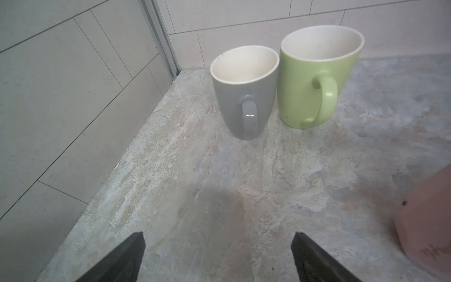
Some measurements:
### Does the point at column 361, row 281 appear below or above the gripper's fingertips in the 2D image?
In the 2D image, the point at column 361, row 281 is below the gripper's fingertips.

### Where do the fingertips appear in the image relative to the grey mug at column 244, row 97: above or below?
In the image, the fingertips are below the grey mug at column 244, row 97.

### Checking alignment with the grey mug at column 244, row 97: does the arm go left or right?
Should be right.

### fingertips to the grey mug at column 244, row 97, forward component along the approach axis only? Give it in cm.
11.5 centimetres along the approach axis.

